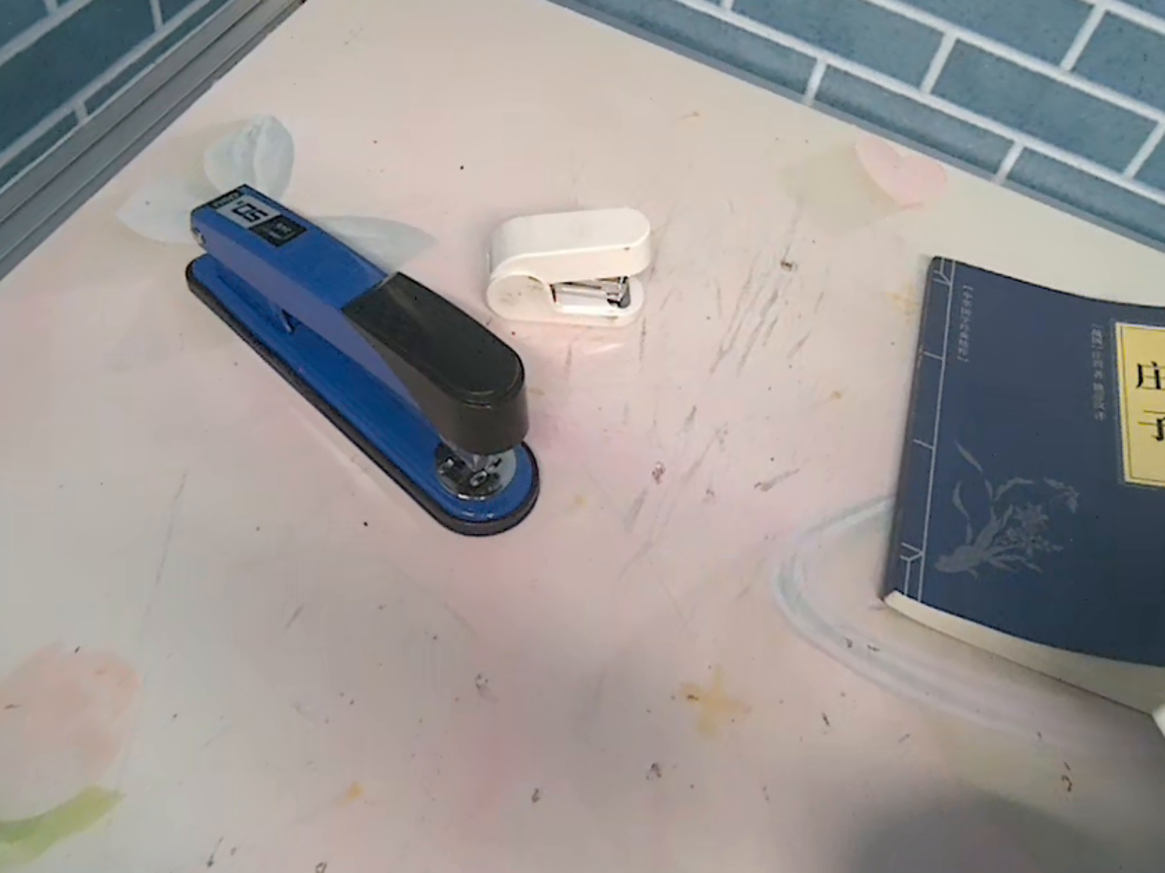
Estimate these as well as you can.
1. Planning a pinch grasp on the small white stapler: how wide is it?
Approx. 4.3 cm.
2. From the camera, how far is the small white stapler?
Approx. 36.1 cm.
